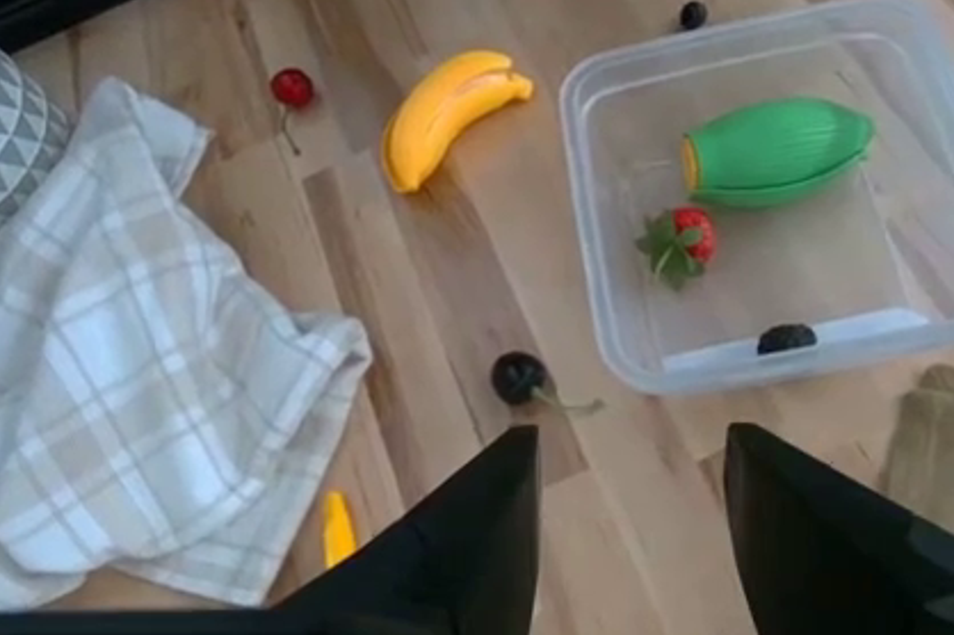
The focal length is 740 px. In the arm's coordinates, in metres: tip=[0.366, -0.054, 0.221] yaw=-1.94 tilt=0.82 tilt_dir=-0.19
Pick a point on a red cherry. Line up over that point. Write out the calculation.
Red cherry: pixel (295, 87)
Going straight down, the gripper lands at: (697, 601)
Error right in the picture ≈ -0.218 m
Error up in the picture ≈ 0.289 m
Picture right, in the arm's axes = (cos(yaw), sin(yaw)) = (cos(-1.94), sin(-1.94)) = (-0.361, -0.933)
Picture up, in the arm's axes = (-sin(yaw), cos(yaw)) = (0.933, -0.361)
Move = error right * picture right + error up * picture up = -0.218 * (-0.361, -0.933) + 0.289 * (0.933, -0.361) = (0.348, 0.099) m
New position = tip + move = (0.366, -0.054) + (0.348, 0.099) = (0.714, 0.045) m
Distance to move = sqrt(0.348^2 + 0.099^2) = 0.362 m
Lined up already (within 0.02 m)? 0.362 >= 0.02, so no
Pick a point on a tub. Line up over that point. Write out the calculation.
Tub: pixel (831, 263)
Going straight down, the gripper lands at: (697, 601)
Error right in the picture ≈ 0.075 m
Error up in the picture ≈ 0.152 m
Picture right, in the arm's axes = (cos(yaw), sin(yaw)) = (cos(-1.94), sin(-1.94)) = (-0.361, -0.933)
Picture up, in the arm's axes = (-sin(yaw), cos(yaw)) = (0.933, -0.361)
Move = error right * picture right + error up * picture up = 0.075 * (-0.361, -0.933) + 0.152 * (0.933, -0.361) = (0.115, -0.125) m
New position = tip + move = (0.366, -0.054) + (0.115, -0.125) = (0.481, -0.179) m
Distance to move = sqrt(0.115^2 + (-0.125)^2) = 0.170 m
Lined up already (within 0.02 m)? 0.170 >= 0.02, so no
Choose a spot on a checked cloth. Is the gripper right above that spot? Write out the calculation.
Checked cloth: pixel (101, 394)
Going straight down, the gripper lands at: (697, 601)
Error right in the picture ≈ -0.263 m
Error up in the picture ≈ 0.087 m
Picture right, in the arm's axes = (cos(yaw), sin(yaw)) = (cos(-1.94), sin(-1.94)) = (-0.361, -0.933)
Picture up, in the arm's axes = (-sin(yaw), cos(yaw)) = (0.933, -0.361)
Move = error right * picture right + error up * picture up = -0.263 * (-0.361, -0.933) + 0.087 * (0.933, -0.361) = (0.176, 0.214) m
New position = tip + move = (0.366, -0.054) + (0.176, 0.214) = (0.542, 0.160) m
Distance to move = sqrt(0.176^2 + 0.214^2) = 0.277 m
Lined up (within 0.02 m)? 0.277 >= 0.02, so no
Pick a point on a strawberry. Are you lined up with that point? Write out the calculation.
Strawberry: pixel (681, 240)
Going straight down, the gripper lands at: (697, 601)
Error right in the picture ≈ 0.004 m
Error up in the picture ≈ 0.153 m
Picture right, in the arm's axes = (cos(yaw), sin(yaw)) = (cos(-1.94), sin(-1.94)) = (-0.361, -0.933)
Picture up, in the arm's axes = (-sin(yaw), cos(yaw)) = (0.933, -0.361)
Move = error right * picture right + error up * picture up = 0.004 * (-0.361, -0.933) + 0.153 * (0.933, -0.361) = (0.141, -0.059) m
New position = tip + move = (0.366, -0.054) + (0.141, -0.059) = (0.507, -0.113) m
Distance to move = sqrt(0.141^2 + (-0.059)^2) = 0.153 m
Lined up (within 0.02 m)? 0.153 >= 0.02, so no
